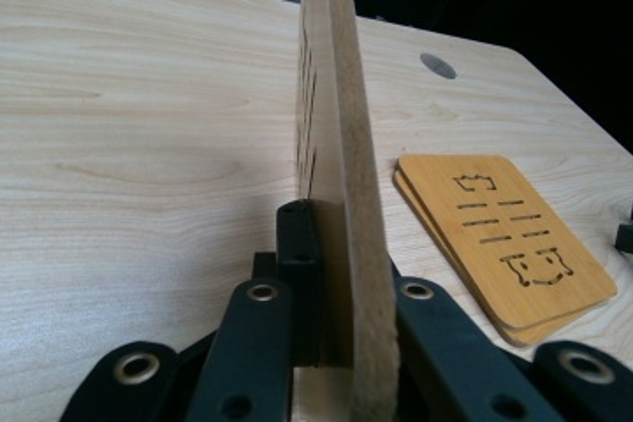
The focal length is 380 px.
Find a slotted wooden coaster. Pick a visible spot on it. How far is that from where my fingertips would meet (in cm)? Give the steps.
Where the fingertips would meet: pixel (310, 236), depth: about 11.4 cm
Slotted wooden coaster: pixel (537, 280), depth: about 25.3 cm
Forward = object depth - fingertip depth = 25.3 - 11.4 = 13.9 cm
Right of the fingertips: about 16.3 cm
Down from the fingertips: about 3.9 cm
Total distance = sqrt(forward^2 + right^2 + down^2) = sqrt(13.9^2 + 16.3^2 + 3.9^2) = 21.8 cm
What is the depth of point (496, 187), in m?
0.309
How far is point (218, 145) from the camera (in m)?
0.239
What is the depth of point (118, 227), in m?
0.181
